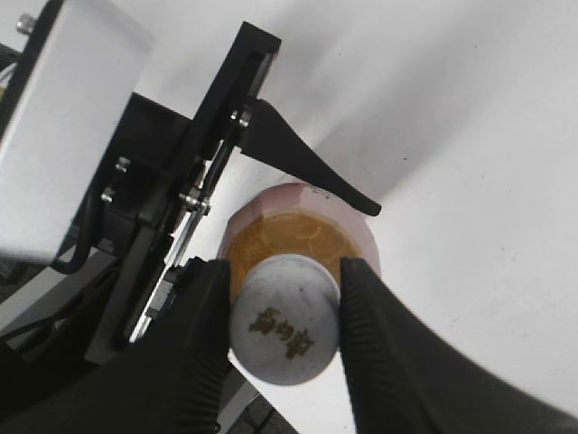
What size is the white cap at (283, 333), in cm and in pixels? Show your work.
Real span ≈ 3.2 cm
Endpoints: (283, 384), (285, 254)
Span in pixels = sqrt((285 - 283)^2 + (384 - 254)^2) = 130 px
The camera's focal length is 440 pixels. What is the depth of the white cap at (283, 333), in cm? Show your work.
Depth = focal length * real span / span in pixels = 440 * 3.2 / 130 = 10.8 cm
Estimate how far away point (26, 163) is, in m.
0.10
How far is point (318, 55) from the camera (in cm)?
31.6
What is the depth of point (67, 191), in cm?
10.8
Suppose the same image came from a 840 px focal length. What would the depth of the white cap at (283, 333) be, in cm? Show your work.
Depth = focal length * real span / span in pixels = 840 * 3.2 / 130 = 20.7 cm
